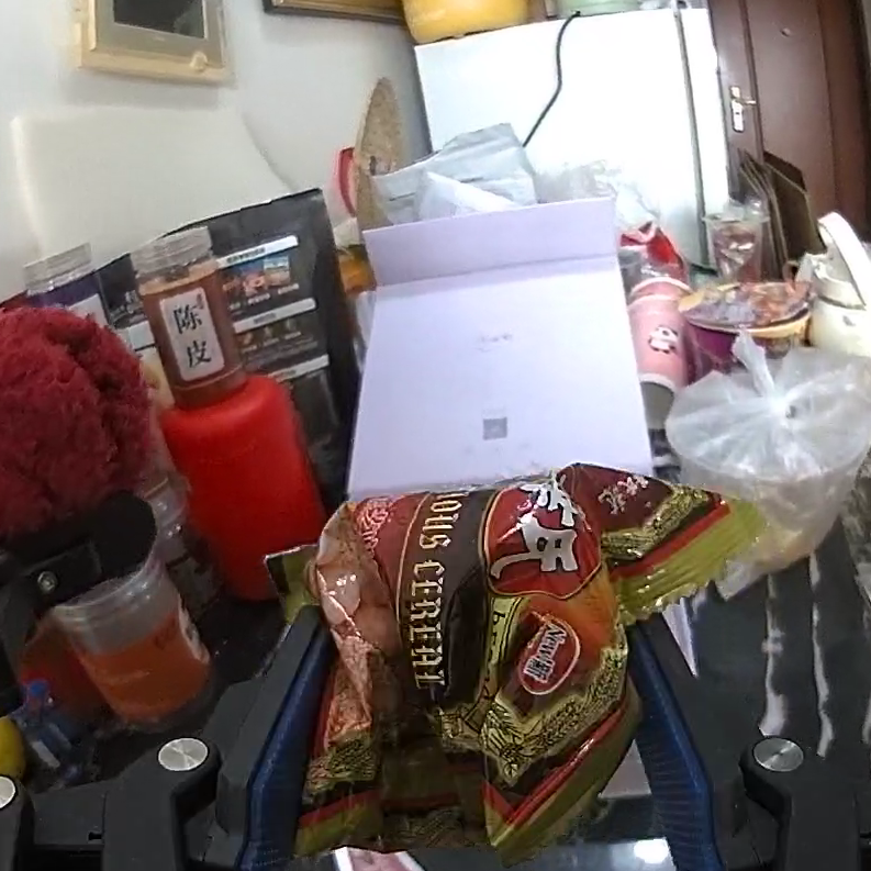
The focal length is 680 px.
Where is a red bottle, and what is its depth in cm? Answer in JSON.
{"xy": [242, 472], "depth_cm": 44.0}
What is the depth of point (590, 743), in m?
0.084
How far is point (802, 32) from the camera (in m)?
2.964
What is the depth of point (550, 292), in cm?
56.7
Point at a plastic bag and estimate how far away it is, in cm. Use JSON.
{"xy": [780, 428], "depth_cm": 40.1}
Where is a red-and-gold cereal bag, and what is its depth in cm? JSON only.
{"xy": [475, 660], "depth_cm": 8.5}
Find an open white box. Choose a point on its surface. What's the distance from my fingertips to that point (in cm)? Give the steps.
Where the fingertips would meet: pixel (486, 629), depth ≈ 12.9 cm
Open white box: pixel (495, 363), depth ≈ 53.4 cm
Forward = object depth − fingertip depth = 53.4 − 12.9 = 40.5 cm
Right of the fingertips ≈ 1.0 cm
Down from the fingertips ≈ -9.9 cm
Straight-line distance = √(forward² + right² + down²) = √(40.5² + 1.0² + (-9.9)²) = 41.7 cm
